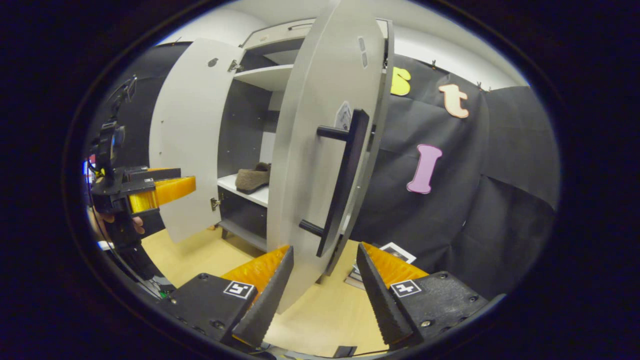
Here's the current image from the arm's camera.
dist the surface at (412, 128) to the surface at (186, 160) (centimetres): 103.2
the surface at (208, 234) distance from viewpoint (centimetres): 57.9
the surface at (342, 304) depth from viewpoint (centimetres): 40.0
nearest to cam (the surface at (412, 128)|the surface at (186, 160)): surface at (186, 160)
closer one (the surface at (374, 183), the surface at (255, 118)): surface at (255, 118)
